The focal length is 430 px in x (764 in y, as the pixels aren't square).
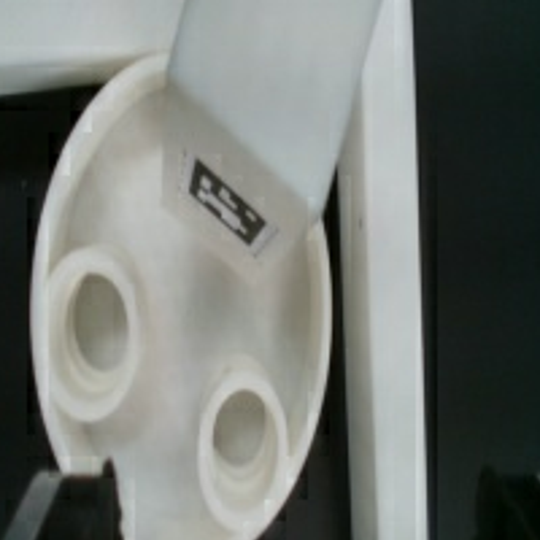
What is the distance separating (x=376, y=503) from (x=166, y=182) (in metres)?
0.102

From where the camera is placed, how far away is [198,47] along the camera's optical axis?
0.083 metres

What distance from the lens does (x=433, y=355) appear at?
0.642 ft

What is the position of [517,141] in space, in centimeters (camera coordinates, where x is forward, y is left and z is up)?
(19.9, -11.4, 3.3)

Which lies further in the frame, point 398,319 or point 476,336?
point 476,336

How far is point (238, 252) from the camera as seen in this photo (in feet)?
0.457

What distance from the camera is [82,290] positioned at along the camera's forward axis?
0.520 feet

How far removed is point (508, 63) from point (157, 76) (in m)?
0.157

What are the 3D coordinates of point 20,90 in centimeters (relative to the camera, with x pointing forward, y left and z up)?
(15.5, 9.0, 3.7)

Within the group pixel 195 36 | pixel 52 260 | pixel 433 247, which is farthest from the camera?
pixel 433 247

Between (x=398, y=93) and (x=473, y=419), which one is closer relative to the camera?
(x=398, y=93)

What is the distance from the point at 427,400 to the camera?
19.6cm

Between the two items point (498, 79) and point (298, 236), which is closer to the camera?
point (298, 236)

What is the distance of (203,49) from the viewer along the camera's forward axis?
0.083m

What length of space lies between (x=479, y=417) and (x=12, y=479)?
202 millimetres

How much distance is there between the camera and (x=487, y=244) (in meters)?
0.198

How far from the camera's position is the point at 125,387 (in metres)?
0.150

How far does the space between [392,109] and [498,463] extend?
0.383 ft

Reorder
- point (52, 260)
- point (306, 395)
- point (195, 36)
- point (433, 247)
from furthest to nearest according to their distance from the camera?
1. point (433, 247)
2. point (306, 395)
3. point (52, 260)
4. point (195, 36)

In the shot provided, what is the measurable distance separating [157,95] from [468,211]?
0.456ft

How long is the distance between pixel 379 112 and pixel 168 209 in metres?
0.080

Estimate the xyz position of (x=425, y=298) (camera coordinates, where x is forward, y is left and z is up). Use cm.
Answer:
(19.4, -7.0, -0.7)

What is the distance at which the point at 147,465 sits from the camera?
6.47 inches
